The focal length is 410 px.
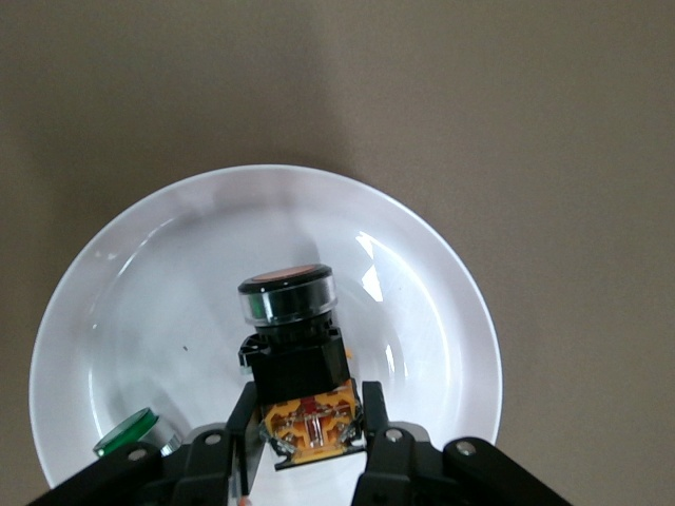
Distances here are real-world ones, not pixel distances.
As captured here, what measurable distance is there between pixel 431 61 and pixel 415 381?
5.38 inches

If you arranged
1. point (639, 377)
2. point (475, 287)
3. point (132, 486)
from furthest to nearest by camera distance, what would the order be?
point (639, 377) > point (475, 287) > point (132, 486)

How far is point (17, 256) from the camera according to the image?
0.547ft

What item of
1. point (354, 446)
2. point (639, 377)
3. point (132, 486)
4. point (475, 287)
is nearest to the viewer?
point (132, 486)

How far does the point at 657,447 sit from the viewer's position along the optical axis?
0.642 ft

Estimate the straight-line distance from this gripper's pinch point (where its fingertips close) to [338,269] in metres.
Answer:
0.06

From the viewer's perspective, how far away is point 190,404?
0.17 meters

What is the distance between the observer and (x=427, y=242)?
16.5 cm

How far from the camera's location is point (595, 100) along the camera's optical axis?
0.581ft

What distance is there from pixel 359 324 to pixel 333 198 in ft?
0.18

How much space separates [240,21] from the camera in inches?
6.45

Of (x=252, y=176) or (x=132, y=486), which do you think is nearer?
(x=132, y=486)

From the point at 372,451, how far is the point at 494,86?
0.15 metres

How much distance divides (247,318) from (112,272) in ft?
0.20

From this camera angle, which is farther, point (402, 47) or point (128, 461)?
point (402, 47)

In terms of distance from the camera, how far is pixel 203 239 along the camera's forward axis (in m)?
0.17

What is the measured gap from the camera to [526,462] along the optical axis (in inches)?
7.56

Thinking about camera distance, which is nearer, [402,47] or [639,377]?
[402,47]

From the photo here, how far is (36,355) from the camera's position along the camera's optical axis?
6.01 inches

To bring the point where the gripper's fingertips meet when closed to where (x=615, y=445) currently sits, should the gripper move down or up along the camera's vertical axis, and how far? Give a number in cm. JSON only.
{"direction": "down", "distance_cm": 3.2}

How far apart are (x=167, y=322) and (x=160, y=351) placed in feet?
0.04

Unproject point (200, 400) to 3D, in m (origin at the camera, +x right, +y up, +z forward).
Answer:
(-0.059, -0.062, 0.173)

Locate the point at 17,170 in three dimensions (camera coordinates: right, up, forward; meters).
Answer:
(-0.130, 0.034, 0.163)

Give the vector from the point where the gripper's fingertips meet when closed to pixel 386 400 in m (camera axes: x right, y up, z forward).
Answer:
(0.031, -0.004, 0.015)

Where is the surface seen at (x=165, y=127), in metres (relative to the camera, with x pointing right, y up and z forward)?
(-0.071, 0.052, 0.166)

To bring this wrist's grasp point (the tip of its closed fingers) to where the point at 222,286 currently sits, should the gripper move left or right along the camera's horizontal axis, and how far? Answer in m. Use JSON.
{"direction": "left", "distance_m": 0.038}

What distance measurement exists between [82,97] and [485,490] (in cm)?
19.3
